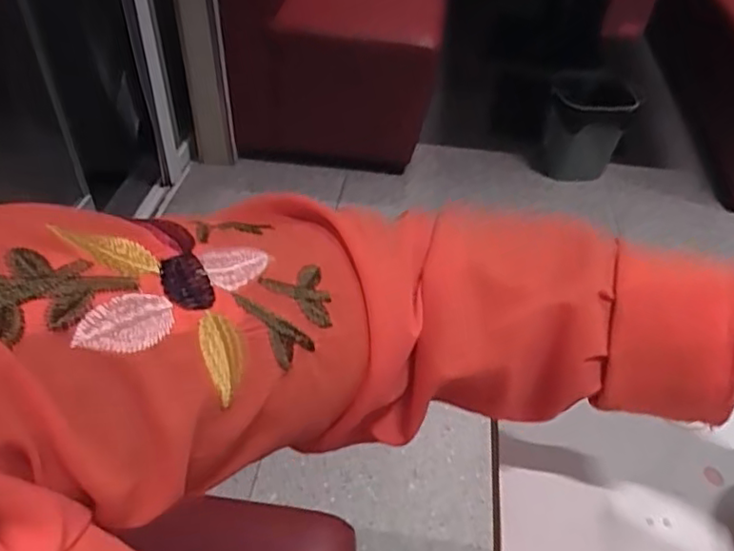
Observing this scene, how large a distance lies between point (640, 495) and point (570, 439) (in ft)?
0.15

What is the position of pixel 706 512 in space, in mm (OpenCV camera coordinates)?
(193, 134, 352)

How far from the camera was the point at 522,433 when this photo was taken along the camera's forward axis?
38.0 cm

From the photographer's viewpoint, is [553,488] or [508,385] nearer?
[508,385]

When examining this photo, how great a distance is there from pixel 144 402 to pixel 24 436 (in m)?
0.04

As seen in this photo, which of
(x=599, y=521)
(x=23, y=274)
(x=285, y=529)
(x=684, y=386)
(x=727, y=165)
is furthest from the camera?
(x=727, y=165)

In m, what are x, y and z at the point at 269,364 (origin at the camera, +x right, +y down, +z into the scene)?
(-0.035, 0.032, 0.223)

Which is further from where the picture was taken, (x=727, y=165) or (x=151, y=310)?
(x=727, y=165)

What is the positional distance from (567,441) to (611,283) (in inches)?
6.08

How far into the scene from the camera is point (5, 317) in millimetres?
171

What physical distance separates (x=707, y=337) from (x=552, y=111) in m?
1.53

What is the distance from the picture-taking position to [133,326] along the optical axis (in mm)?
190

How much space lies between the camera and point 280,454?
3.646 feet

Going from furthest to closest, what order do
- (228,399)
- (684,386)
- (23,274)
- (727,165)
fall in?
(727,165) > (684,386) > (228,399) > (23,274)

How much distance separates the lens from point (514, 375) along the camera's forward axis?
0.912 ft

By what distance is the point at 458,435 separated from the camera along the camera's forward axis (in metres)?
1.19

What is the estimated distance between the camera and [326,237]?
0.26m

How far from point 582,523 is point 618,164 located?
160.4cm

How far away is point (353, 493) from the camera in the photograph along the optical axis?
1.09 metres

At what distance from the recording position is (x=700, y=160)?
1.70 meters

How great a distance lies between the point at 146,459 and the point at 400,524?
3.130 feet

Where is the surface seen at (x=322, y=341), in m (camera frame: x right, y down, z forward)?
(-0.017, 0.025, 0.240)
